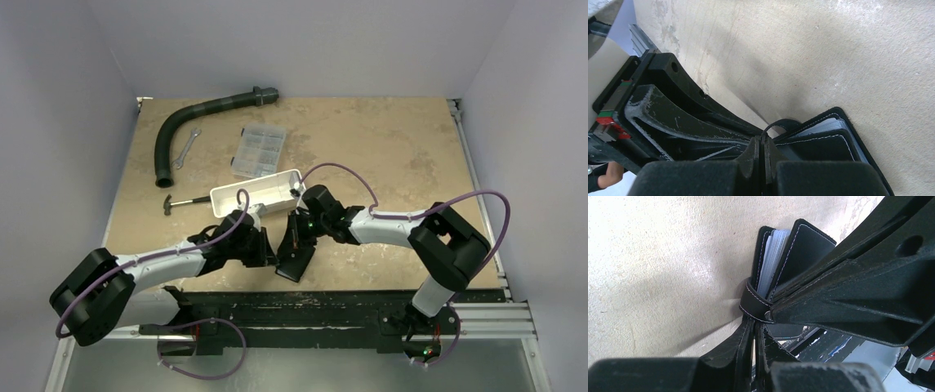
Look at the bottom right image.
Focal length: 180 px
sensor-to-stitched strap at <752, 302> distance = 0.13 metres
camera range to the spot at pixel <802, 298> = 0.10 metres
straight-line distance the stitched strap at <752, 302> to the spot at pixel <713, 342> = 0.05 metres
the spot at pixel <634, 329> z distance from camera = 0.11 metres
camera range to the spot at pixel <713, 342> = 0.15 metres
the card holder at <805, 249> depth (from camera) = 0.15 metres
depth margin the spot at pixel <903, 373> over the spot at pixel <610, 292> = 1.19 metres
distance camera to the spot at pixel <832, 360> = 0.32 metres
